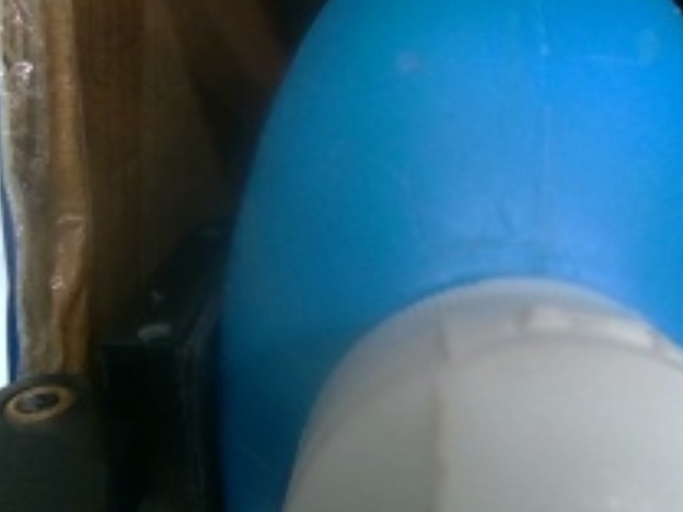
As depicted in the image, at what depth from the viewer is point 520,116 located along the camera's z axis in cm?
6.7

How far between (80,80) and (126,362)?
0.03 m

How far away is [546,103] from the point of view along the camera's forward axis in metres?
0.07

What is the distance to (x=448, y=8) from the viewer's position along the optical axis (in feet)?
0.23

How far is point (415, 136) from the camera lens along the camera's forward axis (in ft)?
0.22

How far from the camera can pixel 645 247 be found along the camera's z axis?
0.228ft

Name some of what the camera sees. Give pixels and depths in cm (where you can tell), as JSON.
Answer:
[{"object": "white cap", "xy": [546, 464]}, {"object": "blue bottle", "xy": [497, 136], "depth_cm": 6.7}]

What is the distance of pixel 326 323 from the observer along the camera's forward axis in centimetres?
7.0

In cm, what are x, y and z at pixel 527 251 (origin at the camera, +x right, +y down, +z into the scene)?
(1.8, 0.0, 6.6)

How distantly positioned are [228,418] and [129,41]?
41 mm

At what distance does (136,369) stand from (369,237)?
0.03 metres

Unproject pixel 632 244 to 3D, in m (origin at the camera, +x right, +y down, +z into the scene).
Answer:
(0.029, -0.001, 0.069)

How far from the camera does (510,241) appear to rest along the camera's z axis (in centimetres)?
6.6

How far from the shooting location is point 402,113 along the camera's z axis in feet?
0.22
